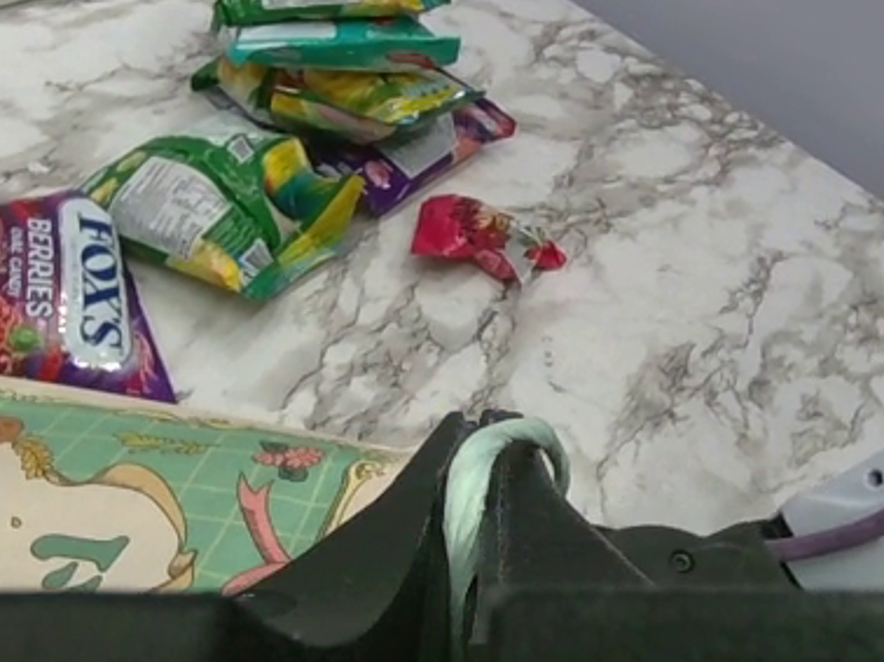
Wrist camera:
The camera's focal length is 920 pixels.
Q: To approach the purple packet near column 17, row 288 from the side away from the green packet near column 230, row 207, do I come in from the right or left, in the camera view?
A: left
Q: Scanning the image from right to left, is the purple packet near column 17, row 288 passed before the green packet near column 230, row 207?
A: no
